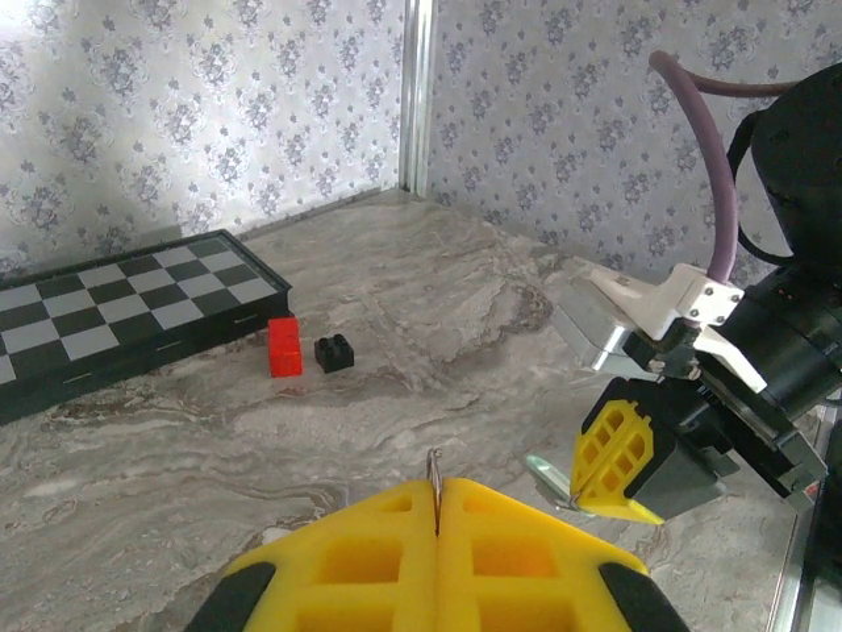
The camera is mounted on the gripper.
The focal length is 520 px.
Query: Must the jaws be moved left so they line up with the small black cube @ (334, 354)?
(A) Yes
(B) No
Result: (A)
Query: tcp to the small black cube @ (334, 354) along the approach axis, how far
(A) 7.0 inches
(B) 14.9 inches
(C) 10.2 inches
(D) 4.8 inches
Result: (B)
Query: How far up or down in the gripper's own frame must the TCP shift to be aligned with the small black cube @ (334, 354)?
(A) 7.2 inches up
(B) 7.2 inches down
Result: (B)
